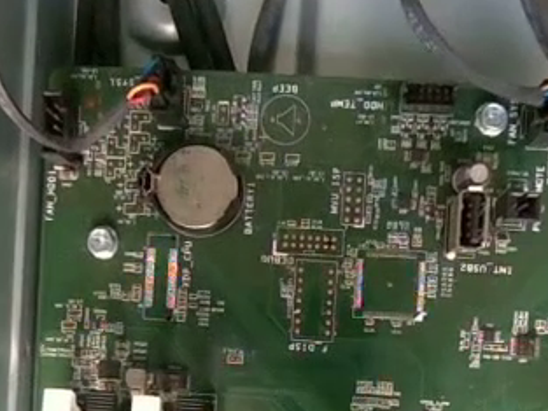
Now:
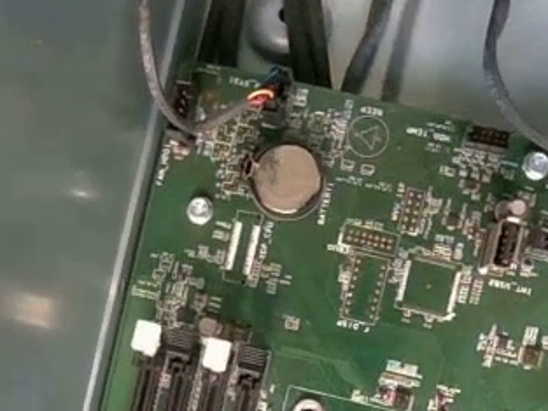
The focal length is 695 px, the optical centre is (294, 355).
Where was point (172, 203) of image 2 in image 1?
[69, 240]
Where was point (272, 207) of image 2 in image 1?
[186, 223]
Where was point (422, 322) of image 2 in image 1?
[390, 329]
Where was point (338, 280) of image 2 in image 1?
[281, 296]
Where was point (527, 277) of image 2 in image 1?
[505, 253]
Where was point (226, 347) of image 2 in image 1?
[156, 403]
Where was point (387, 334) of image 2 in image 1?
[350, 351]
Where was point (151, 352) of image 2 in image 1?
out of view
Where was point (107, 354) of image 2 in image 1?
out of view
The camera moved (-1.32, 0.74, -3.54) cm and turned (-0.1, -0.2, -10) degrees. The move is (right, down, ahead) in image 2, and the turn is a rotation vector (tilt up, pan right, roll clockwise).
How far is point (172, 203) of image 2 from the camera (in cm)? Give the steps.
Match in image 1: (69, 240)
Lens distortion: small
Without the rotation = (69, 240) rotated by (0.1, 0.2, 10) degrees = (95, 202)
Parallax in x = 95 - 172 = -77 px
Pixels from centre = 95 - 294 = -199 px
Depth = (focal length · move right - pixels from centre · move ahead) / parallax = (695 · (-1.32) - (-199) · (-3.54)) / (-77) = (-917.4 - 704.46) / (-77) = -1621.86 / (-77) = 21.1 cm
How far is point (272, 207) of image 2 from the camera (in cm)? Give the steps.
Match in image 1: (186, 223)
Lens distortion: small
Without the rotation = (186, 223) rotated by (0.1, 0.2, 10) degrees = (213, 205)
Parallax in x = 213 - 272 = -59 px
Pixels from centre = 213 - 294 = -81 px
Depth = (focal length · move right - pixels from centre · move ahead) / parallax = (695 · (-1.32) - (-81) · (-3.54)) / (-59) = (-917.4 - 286.74) / (-59) = -1204.14 / (-59) = 20.4 cm
